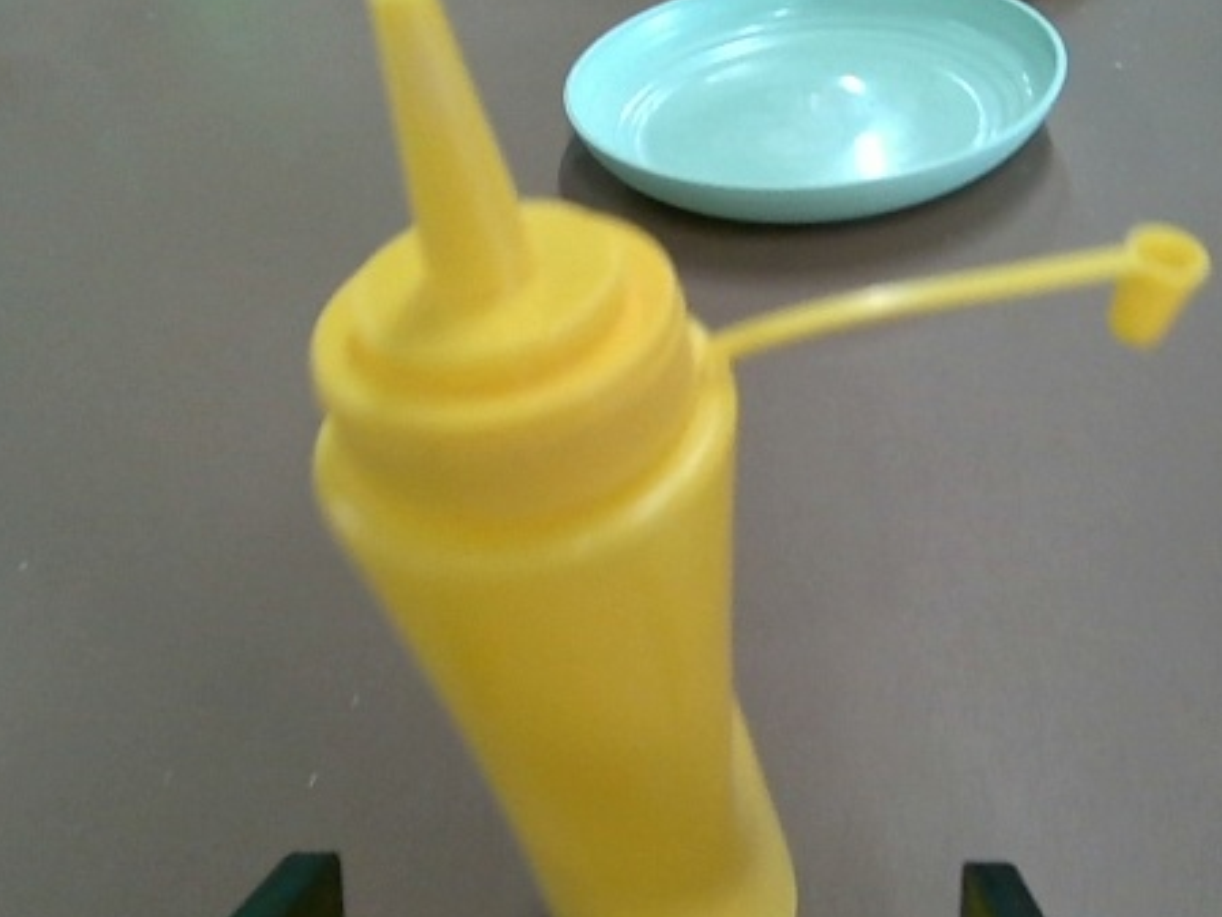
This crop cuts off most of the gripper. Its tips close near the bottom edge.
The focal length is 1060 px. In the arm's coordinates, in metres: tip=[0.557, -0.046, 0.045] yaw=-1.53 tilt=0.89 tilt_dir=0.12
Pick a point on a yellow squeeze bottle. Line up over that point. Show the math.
Yellow squeeze bottle: at (526, 439)
Spot straight below the gripper: (661, 883)
Offset right in the picture ≈ 0.003 m
Offset up in the picture ≈ -0.003 m
Picture right, in the arm's axes = (cos(yaw), sin(yaw)) = (cos(-1.53), sin(-1.53)) = (0.041, -0.999)
Picture up, in the arm's axes = (-sin(yaw), cos(yaw)) = (0.999, 0.041)
Move = offset right × picture right + offset up × picture up = 0.003 × (0.041, -0.999) + (-0.003) × (0.999, 0.041) = (-0.003, -0.003) m
Goal = tip + move = (0.557, -0.046) + (-0.003, -0.003) = (0.554, -0.049) m
Distance to move = √((-0.003)² + (-0.003)²) = 0.004 m
Lined up to begin with (within 0.02 m)? 0.004 < 0.02, so yes
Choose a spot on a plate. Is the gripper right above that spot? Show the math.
Plate: at (817, 93)
Spot straight below the gripper: (661, 883)
Offset right in the picture ≈ 0.050 m
Offset up in the picture ≈ 0.358 m
Picture right, in the arm's axes = (cos(yaw), sin(yaw)) = (cos(-1.53), sin(-1.53)) = (0.041, -0.999)
Picture up, in the arm's axes = (-sin(yaw), cos(yaw)) = (0.999, 0.041)
Move = offset right × picture right + offset up × picture up = 0.050 × (0.041, -0.999) + 0.358 × (0.999, 0.041) = (0.360, -0.035) m
Goal = tip + move = (0.557, -0.046) + (0.360, -0.035) = (0.917, -0.081) m
Distance to move = √(0.360² + (-0.035)²) = 0.362 m
Lined up (within 0.02 m)? 0.362 ≥ 0.02, so no
